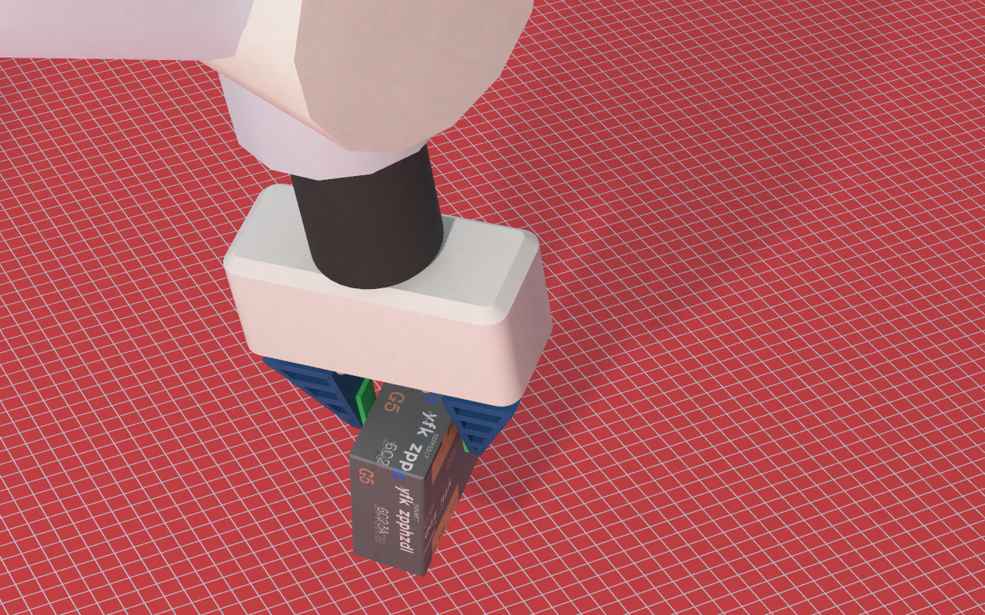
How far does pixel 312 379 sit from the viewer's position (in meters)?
1.02

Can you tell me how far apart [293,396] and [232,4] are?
0.47 meters

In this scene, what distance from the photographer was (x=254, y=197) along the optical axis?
1.39m

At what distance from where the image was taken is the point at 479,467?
1213mm

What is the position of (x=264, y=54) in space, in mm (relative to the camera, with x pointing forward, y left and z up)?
(810, 68, 76)

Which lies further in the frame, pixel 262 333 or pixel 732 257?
pixel 732 257

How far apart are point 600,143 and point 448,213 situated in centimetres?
10.4

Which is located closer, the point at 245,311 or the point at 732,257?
the point at 245,311

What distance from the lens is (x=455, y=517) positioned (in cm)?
118.4

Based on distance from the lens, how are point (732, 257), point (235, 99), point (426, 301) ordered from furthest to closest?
point (732, 257)
point (426, 301)
point (235, 99)

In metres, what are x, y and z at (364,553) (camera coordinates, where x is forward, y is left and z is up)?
(1.056, 0.050, -0.096)

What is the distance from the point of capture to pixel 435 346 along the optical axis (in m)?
0.96

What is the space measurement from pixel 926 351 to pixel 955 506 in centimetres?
11.4

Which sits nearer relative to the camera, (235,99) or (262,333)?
(235,99)

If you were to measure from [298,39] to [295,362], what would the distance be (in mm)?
229

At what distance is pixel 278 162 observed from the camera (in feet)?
2.91

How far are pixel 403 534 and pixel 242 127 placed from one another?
212mm

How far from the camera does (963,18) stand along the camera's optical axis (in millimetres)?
1541

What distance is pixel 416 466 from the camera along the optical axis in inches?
39.52

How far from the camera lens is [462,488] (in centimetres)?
107.7

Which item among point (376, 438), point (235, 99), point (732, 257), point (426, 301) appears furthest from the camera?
point (732, 257)

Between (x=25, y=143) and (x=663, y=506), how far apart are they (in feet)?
1.44

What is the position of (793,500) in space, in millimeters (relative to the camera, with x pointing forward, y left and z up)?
(1194, -133, -85)
